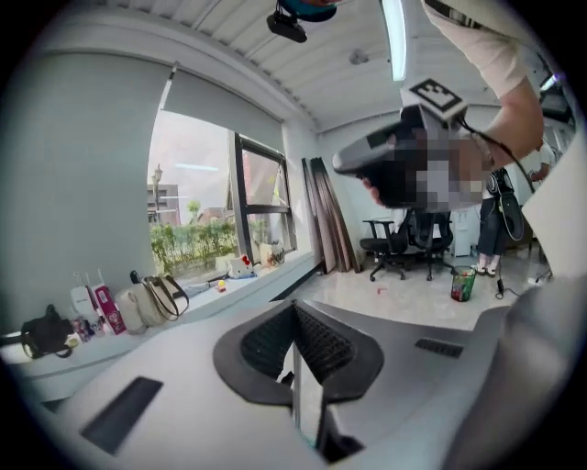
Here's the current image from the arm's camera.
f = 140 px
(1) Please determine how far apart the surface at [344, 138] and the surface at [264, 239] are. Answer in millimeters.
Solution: about 2695 millimeters
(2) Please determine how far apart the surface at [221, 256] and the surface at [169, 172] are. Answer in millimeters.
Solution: about 921 millimeters
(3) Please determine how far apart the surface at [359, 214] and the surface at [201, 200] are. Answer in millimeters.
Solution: about 2578 millimeters
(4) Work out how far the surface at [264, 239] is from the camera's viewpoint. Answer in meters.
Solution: about 1.600 meters
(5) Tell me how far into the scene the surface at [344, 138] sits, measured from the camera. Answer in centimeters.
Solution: about 251.1 centimeters
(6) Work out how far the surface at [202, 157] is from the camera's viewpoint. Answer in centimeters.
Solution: about 113.6 centimeters
